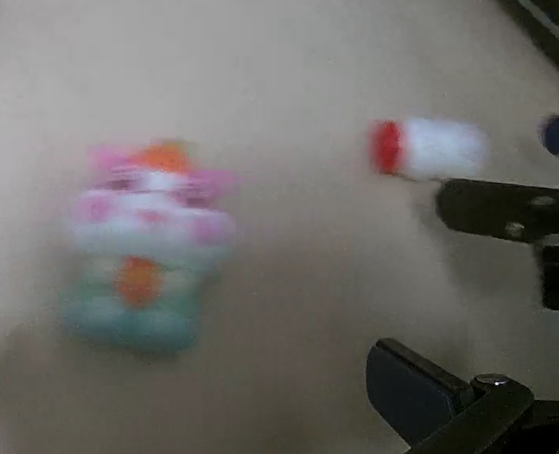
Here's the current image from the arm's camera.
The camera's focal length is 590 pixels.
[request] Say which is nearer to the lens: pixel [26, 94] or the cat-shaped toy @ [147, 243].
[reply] It's the cat-shaped toy @ [147, 243].
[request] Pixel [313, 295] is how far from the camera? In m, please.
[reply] Pixel [313, 295] sits about 0.204 m away.
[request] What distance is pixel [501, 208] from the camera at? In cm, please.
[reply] About 19.1 cm from the camera.
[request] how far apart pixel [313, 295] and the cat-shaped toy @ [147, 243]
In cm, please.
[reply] They're about 6.7 cm apart.
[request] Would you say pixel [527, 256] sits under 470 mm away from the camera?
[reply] Yes
